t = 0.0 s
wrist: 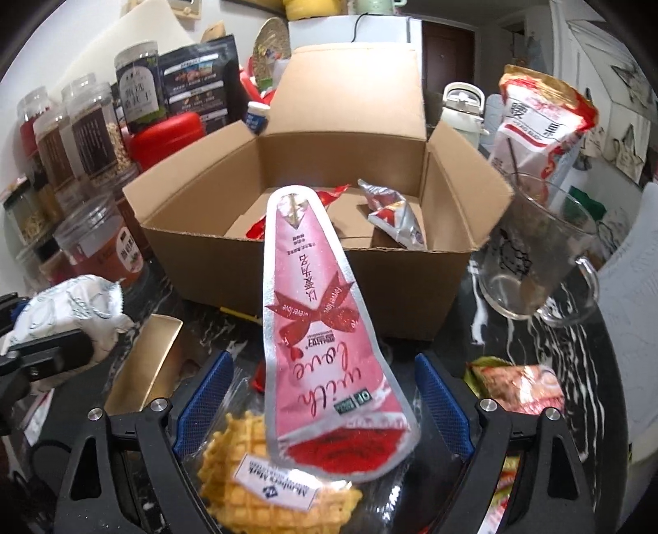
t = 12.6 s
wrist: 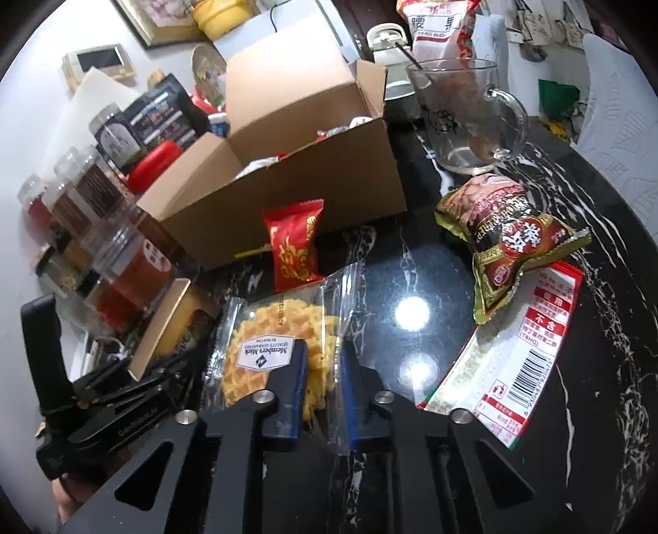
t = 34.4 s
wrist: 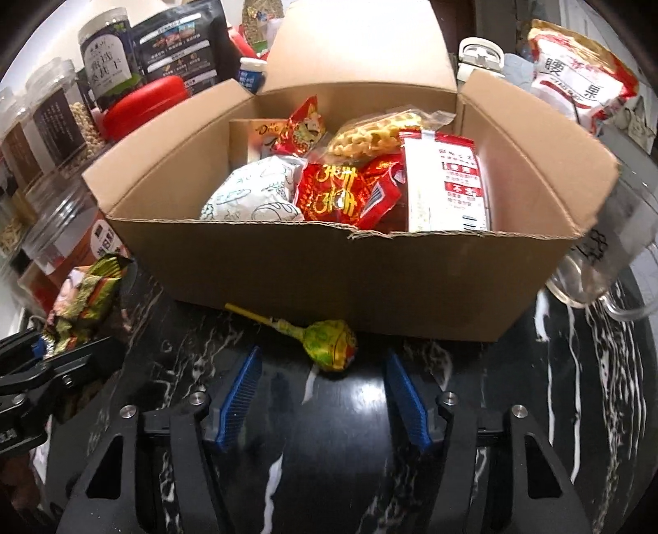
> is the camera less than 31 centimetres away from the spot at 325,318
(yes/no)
yes
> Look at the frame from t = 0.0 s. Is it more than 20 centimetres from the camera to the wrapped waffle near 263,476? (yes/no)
no
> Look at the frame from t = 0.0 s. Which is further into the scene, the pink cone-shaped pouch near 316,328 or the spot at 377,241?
the spot at 377,241
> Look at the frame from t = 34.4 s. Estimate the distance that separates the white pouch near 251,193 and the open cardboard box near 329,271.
10.6 centimetres
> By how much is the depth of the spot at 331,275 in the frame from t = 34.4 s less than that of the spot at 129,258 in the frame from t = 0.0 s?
11.8 centimetres
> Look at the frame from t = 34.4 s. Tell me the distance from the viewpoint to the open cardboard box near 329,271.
9.0 centimetres
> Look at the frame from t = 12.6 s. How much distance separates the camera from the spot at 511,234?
10.1 centimetres
